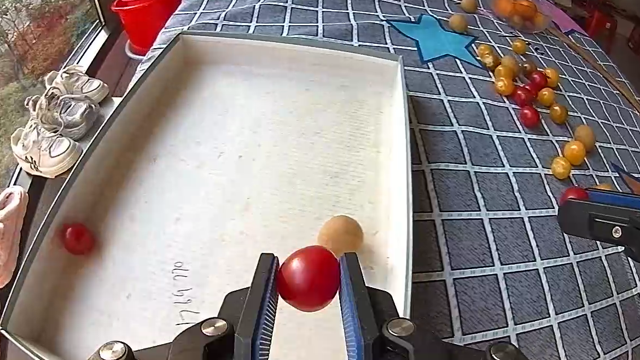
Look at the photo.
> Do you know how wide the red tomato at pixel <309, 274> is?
0.8 in
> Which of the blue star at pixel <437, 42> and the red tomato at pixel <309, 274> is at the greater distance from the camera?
the blue star
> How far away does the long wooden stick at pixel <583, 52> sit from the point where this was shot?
16.1 in
